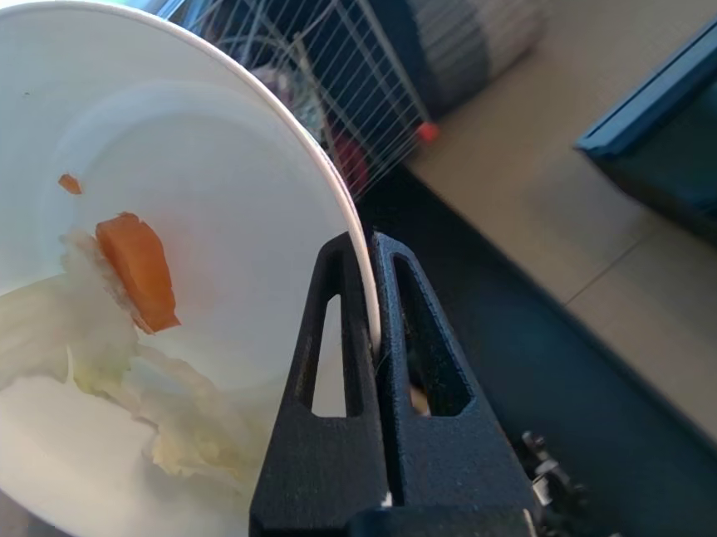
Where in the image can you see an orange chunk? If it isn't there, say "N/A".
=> (137,270)
